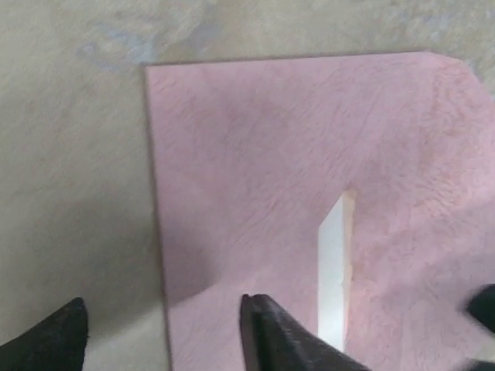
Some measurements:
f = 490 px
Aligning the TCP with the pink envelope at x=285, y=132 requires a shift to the right.
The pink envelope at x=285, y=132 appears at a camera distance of 168 mm.
